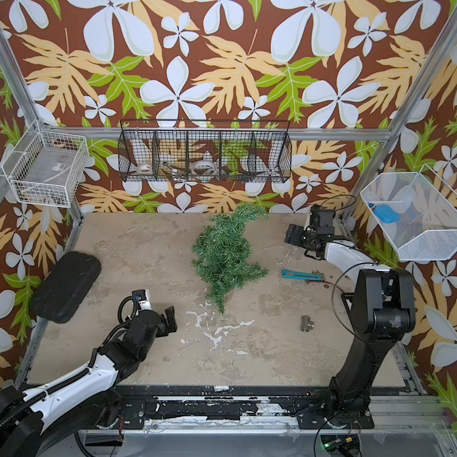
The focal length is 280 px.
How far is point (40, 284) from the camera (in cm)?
94.8
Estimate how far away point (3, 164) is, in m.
0.775
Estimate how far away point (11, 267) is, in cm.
82.4
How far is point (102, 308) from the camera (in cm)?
96.6
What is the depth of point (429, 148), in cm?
81.8
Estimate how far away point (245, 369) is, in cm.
83.9
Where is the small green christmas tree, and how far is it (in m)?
(222, 250), 0.701 m
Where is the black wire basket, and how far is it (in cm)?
(156, 151), 98.4 cm
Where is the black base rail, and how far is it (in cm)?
(314, 407), 76.5 cm
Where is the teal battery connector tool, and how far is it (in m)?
(293, 275), 1.032 m
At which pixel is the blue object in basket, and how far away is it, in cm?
(385, 212), 87.7 cm
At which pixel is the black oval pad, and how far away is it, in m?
(56, 298), 0.909 m
